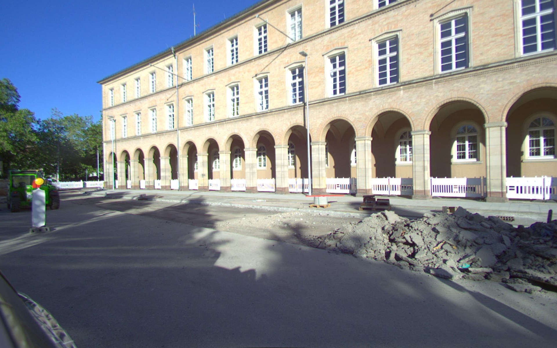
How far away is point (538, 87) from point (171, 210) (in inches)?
681

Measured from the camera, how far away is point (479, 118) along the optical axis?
51.0 ft

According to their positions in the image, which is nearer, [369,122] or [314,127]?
[369,122]

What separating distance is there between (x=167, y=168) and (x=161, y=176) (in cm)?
102

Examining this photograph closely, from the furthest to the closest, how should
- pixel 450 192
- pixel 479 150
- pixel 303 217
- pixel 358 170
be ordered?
pixel 358 170, pixel 479 150, pixel 450 192, pixel 303 217

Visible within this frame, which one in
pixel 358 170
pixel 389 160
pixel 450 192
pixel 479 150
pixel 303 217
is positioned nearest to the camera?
pixel 303 217

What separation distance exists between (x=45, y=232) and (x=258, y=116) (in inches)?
612

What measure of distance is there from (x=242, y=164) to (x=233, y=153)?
5.54ft

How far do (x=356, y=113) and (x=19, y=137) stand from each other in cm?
4726

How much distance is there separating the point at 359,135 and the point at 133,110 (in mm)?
26031

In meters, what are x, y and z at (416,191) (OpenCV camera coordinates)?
(7.24, 0.93, 14.72)

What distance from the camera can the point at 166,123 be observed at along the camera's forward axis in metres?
29.6

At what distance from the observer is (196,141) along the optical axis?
26.5 m

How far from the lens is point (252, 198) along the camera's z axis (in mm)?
19021

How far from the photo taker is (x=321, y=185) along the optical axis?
1842 cm

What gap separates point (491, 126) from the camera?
12662 millimetres

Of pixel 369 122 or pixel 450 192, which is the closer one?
pixel 450 192

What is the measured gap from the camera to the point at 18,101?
144ft

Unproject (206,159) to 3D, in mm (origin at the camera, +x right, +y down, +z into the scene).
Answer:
(-6161, -1171, 26583)

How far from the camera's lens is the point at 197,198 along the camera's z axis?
21.3 meters

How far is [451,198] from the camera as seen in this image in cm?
1433

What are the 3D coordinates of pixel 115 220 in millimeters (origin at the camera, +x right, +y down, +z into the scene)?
(-5725, 1665, 10416)

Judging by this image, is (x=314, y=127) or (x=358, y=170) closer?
(x=314, y=127)
